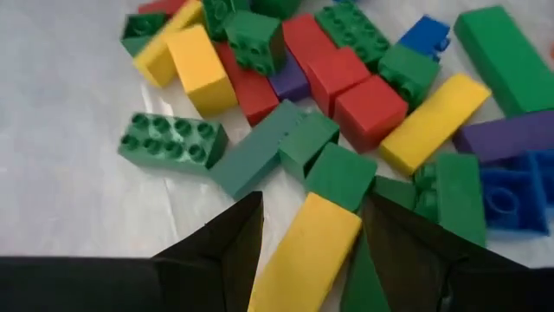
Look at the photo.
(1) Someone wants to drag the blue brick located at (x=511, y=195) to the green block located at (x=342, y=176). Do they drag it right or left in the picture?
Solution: left
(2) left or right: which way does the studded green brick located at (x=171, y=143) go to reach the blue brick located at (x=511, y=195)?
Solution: right
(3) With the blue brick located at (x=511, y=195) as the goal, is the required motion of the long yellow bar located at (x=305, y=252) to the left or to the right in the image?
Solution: right
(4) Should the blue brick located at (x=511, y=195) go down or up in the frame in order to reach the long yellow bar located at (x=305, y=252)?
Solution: down
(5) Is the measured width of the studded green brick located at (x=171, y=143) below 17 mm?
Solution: no
